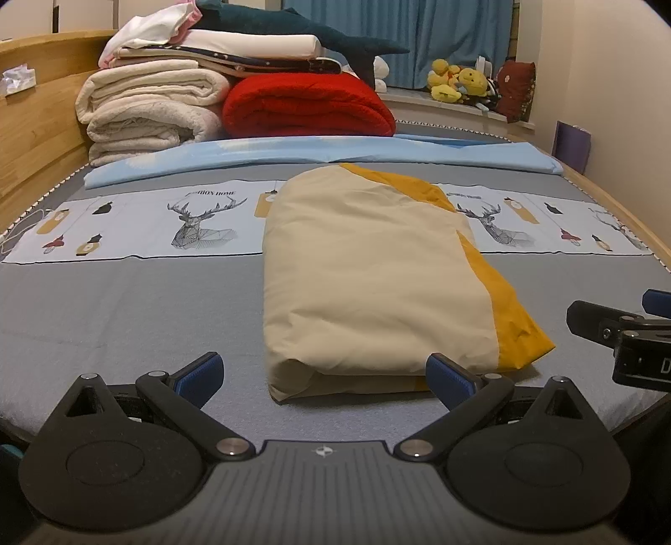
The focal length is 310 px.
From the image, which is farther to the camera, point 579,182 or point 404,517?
point 579,182

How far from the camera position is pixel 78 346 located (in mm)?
325

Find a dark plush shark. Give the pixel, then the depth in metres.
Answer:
(293,30), 0.881 metres

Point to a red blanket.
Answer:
(306, 105)

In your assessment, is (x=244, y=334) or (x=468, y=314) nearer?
(x=468, y=314)

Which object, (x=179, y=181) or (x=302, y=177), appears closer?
(x=302, y=177)

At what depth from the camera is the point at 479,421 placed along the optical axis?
0.06m

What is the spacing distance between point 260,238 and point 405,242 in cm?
26.8

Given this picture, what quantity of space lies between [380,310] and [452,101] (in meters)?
1.56

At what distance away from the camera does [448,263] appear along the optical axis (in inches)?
14.23

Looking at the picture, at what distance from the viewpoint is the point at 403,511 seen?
0.126 feet

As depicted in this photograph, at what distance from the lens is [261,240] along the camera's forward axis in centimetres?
53.4

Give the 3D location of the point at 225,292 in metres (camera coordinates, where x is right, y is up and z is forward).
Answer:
(-0.144, -0.019, 0.425)

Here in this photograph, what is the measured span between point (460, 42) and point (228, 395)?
8.415ft

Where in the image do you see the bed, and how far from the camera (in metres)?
(126, 310), 0.387 metres

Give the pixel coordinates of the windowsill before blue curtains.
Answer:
(419, 38)

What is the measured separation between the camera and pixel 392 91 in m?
1.49

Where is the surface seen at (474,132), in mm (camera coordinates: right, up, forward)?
(800, 802, 1421)

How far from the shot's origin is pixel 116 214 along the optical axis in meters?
0.62

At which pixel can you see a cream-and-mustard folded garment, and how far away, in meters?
[369,277], 0.326 meters

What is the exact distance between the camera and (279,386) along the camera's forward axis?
11.24 inches

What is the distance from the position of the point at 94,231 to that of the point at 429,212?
697 millimetres

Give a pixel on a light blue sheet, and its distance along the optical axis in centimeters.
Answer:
[293,157], 87.2 centimeters
